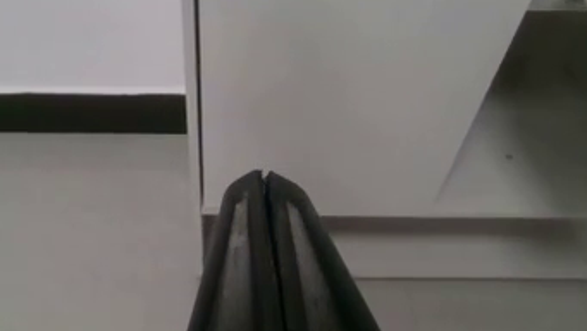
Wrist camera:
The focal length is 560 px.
Is the surface at x=427, y=316 in excess of 90 cm from the lens?
Options: No | Yes
Answer: No
The surface at x=369, y=131 and the surface at x=572, y=100: how much farther off is the second one?
Options: 65.3 cm | 11.0 cm | 36.1 cm | 19.9 cm
Answer: 19.9 cm
I want to know how far the surface at x=443, y=124 is from the camera.
Options: 49.4 cm | 23.0 cm
Answer: 49.4 cm
how far away is the surface at x=98, y=159 from the camera in this shot
Options: 72.9 cm | 36.6 cm
Answer: 72.9 cm
Can you measure the surface at x=98, y=159 to the surface at x=427, y=316?
Options: 22.4 cm | 46.2 cm
Answer: 46.2 cm
What is the true 3D distance from the surface at x=369, y=131 to the surface at x=443, y=124?
Options: 3.1 cm | 6.2 cm | 12.4 cm | 1.6 cm
Answer: 6.2 cm
What's the length of the vector from the surface at x=572, y=100 to the surface at x=159, y=107?
Options: 230.7 cm | 49.8 cm | 107.2 cm | 496.3 cm
Answer: 49.8 cm
